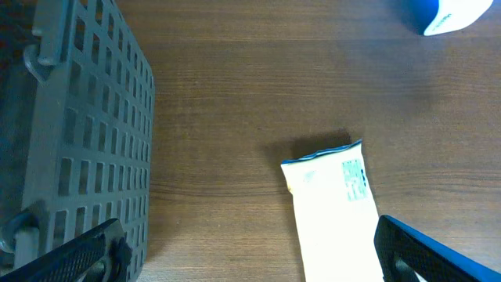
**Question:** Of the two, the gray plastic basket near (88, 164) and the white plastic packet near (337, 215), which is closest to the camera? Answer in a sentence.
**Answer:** I'd say the gray plastic basket.

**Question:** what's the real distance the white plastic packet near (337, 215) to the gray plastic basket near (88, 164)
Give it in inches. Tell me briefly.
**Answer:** approx 12.7 inches

